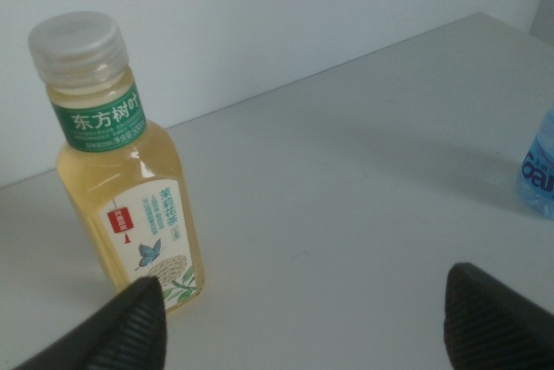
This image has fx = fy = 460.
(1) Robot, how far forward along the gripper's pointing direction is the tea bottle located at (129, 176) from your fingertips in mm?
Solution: 132
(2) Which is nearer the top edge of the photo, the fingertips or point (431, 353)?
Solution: the fingertips
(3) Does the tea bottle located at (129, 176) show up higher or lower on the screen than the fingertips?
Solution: higher
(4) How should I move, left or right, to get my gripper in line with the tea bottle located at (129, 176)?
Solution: left
